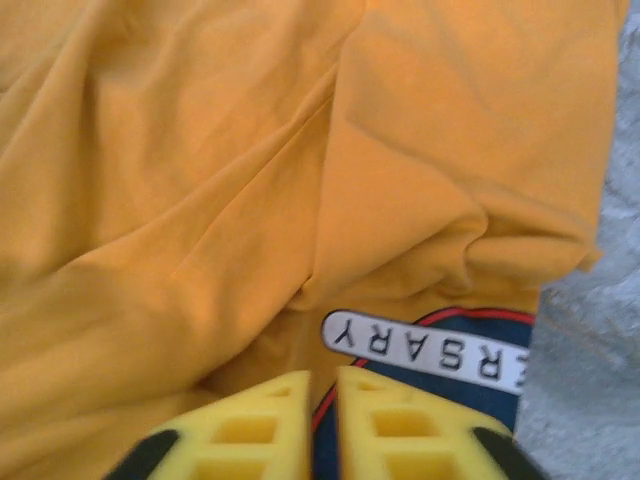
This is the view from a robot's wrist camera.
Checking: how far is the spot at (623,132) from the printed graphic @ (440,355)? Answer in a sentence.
From the spot at (623,132) to the printed graphic @ (440,355) it is 14.7 centimeters.
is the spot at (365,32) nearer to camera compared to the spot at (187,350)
no
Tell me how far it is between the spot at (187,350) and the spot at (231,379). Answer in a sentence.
The real-world distance between the spot at (187,350) and the spot at (231,379) is approximately 2.7 centimeters.
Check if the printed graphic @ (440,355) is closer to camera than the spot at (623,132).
yes
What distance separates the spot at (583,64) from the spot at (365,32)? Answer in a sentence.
The distance separating the spot at (583,64) and the spot at (365,32) is roughly 10.5 centimeters.
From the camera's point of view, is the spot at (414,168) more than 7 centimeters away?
yes
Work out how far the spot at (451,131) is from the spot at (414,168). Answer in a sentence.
The 3D distance between the spot at (451,131) and the spot at (414,168) comes to 4.0 centimeters.
